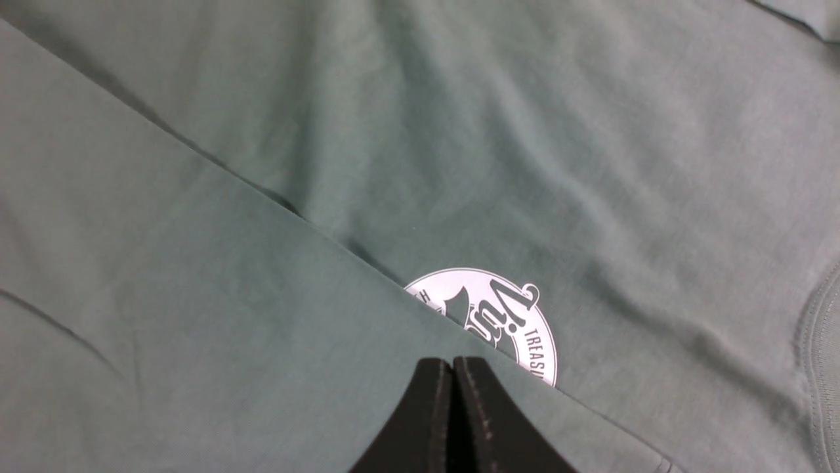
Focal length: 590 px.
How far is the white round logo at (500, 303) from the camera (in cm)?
26.7
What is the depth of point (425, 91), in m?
0.309
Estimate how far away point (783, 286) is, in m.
0.273
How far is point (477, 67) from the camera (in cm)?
31.3
